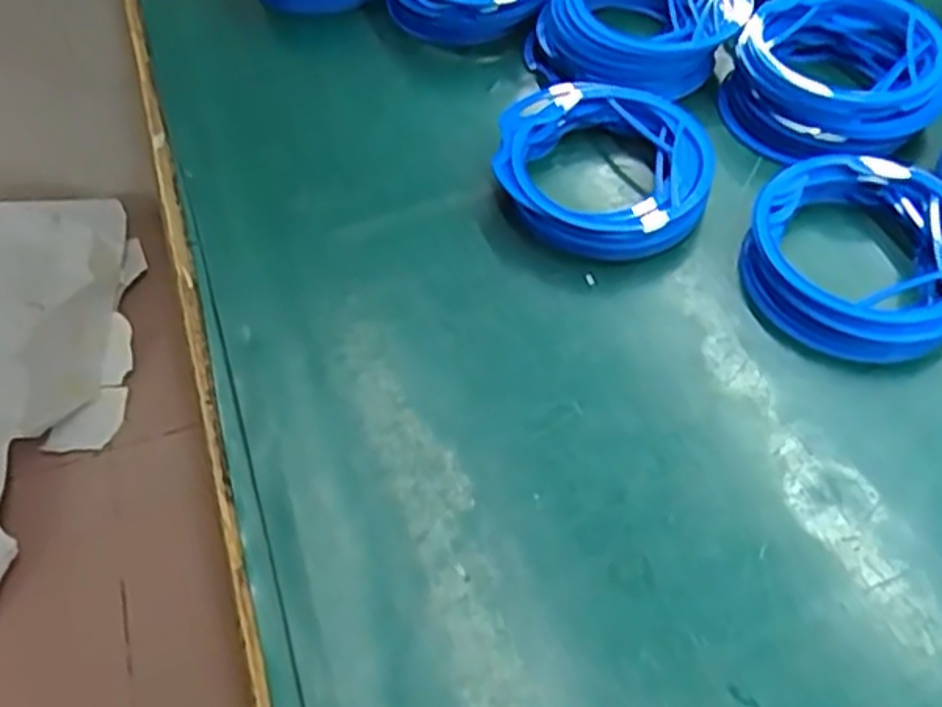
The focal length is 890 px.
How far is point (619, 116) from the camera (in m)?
0.422
